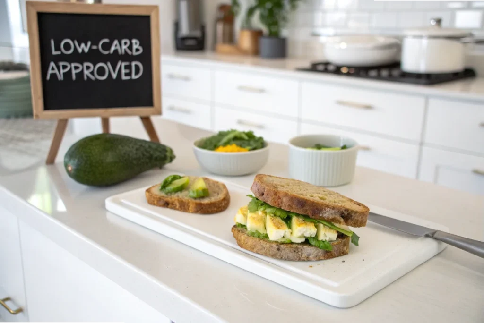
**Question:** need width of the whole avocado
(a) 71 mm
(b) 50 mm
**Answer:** a

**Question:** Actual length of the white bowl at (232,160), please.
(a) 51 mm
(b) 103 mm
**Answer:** b

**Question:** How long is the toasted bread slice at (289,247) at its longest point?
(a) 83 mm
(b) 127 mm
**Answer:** b

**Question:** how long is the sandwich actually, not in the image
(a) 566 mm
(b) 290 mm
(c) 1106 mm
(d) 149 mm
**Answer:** d

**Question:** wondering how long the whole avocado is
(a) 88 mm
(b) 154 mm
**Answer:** b

